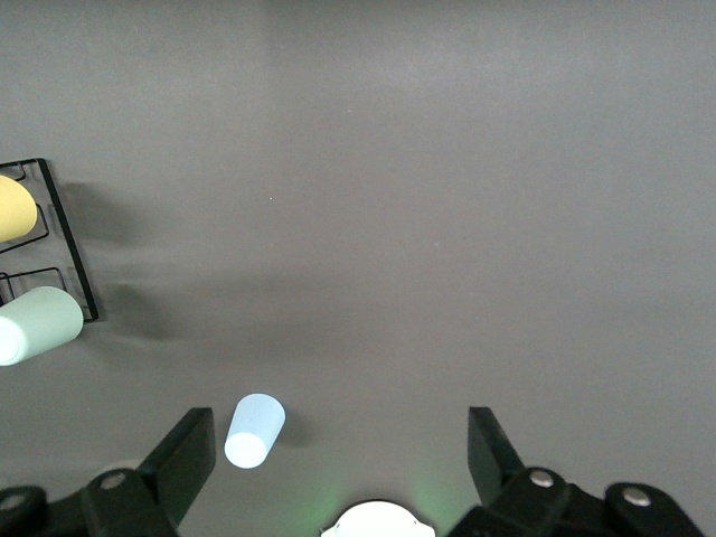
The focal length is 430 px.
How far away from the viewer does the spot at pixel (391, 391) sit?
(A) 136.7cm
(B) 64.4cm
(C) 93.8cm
B
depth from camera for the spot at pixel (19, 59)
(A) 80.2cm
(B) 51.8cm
B
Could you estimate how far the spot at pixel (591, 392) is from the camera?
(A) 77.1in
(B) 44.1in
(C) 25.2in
C
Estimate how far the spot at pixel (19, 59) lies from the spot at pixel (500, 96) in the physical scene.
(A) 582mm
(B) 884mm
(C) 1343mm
A
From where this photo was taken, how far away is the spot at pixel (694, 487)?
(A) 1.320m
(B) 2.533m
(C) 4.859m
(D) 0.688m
D
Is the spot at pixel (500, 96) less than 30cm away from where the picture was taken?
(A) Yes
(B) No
B
